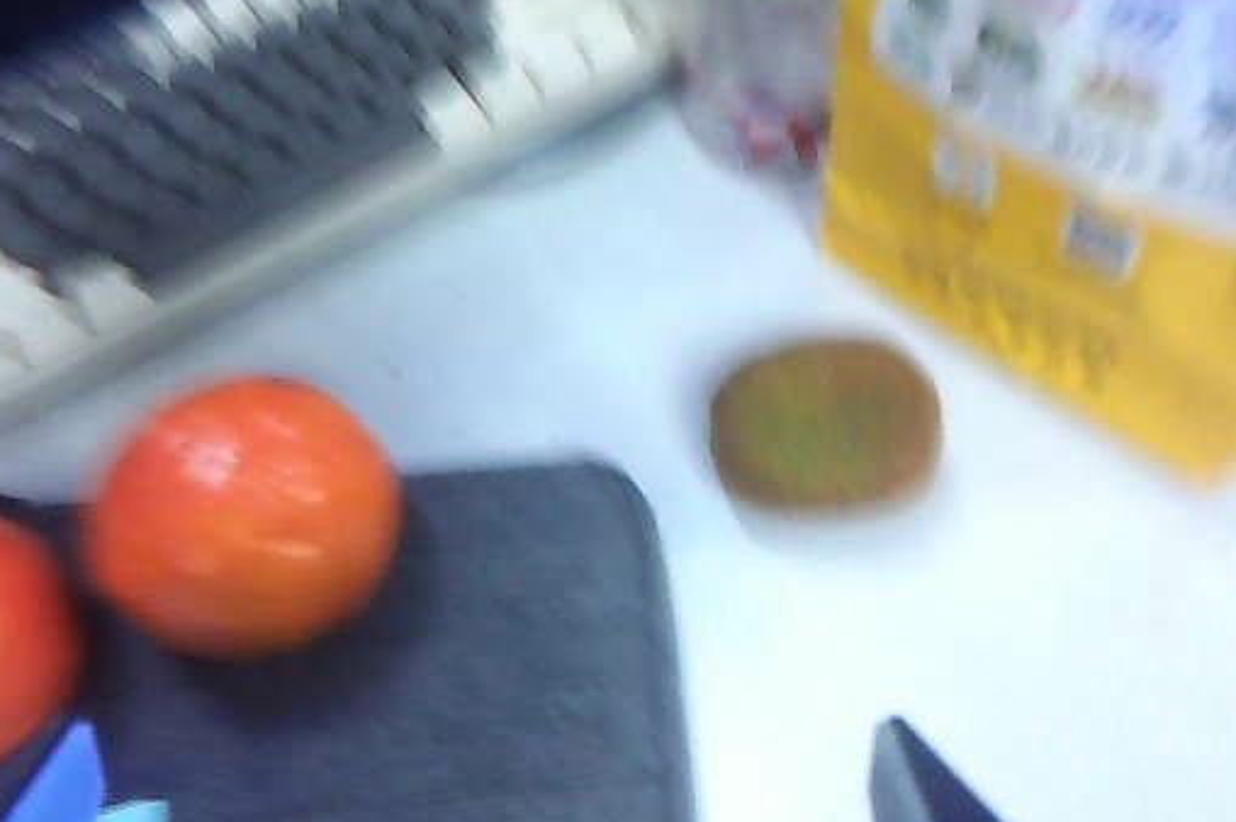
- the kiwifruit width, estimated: 69mm.
